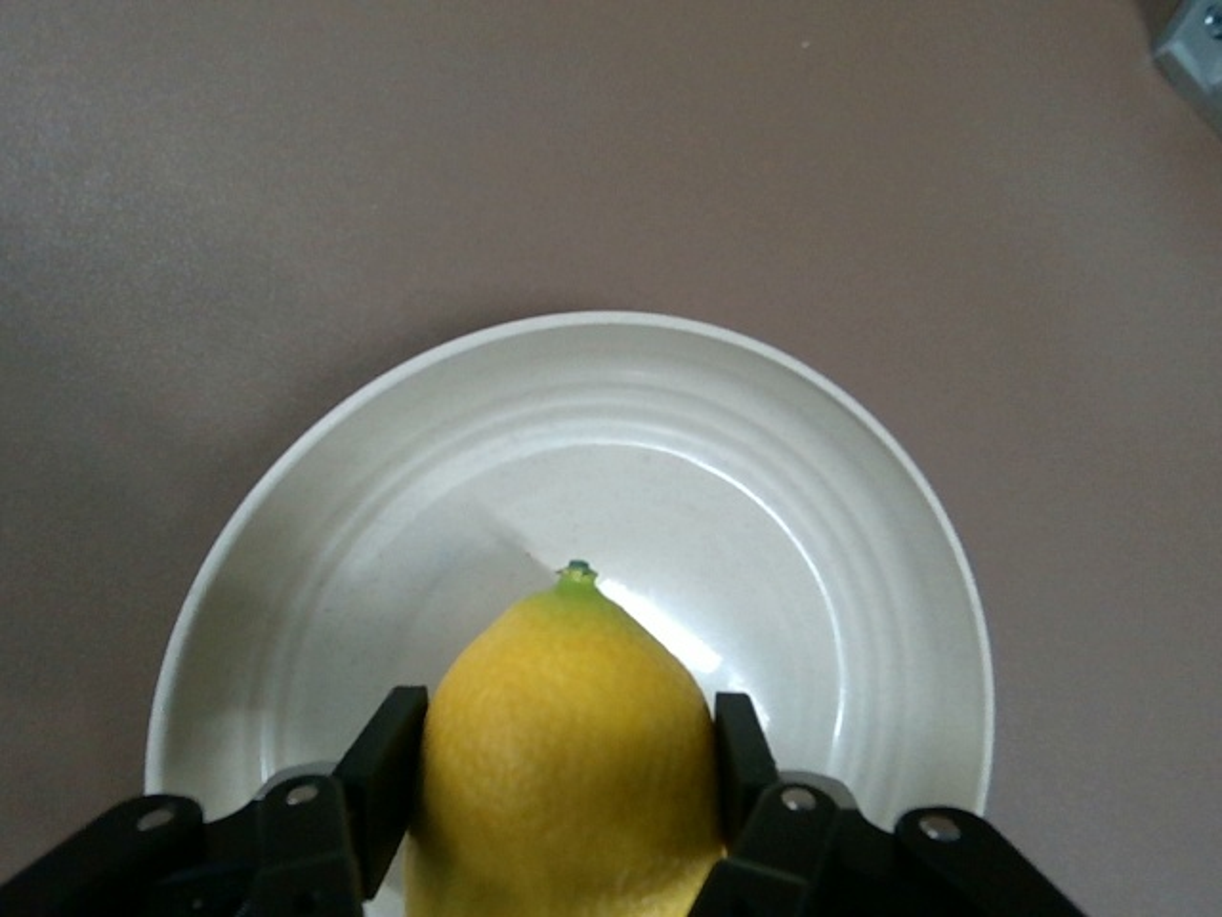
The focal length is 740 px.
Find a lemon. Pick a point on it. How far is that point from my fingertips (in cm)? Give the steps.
Where the fingertips would meet: pixel (570, 746), depth ~ 16.4 cm
Lemon: pixel (569, 772), depth ~ 12.1 cm
Forward = object depth - fingertip depth = 12.1 - 16.4 = -4.3 cm
Right of the fingertips ~ 0.3 cm
Down from the fingertips ~ -1.2 cm
Straight-line distance = sqrt(forward**2 + right**2 + down**2) = sqrt((-4.3)**2 + 0.3**2 + (-1.2)**2) = 4.5 cm
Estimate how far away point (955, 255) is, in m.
0.225
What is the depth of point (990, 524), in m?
0.226
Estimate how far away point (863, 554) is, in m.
0.201
